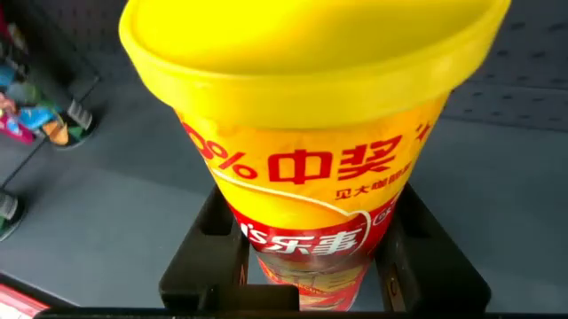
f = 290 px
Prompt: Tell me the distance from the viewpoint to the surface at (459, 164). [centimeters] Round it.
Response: 29 cm

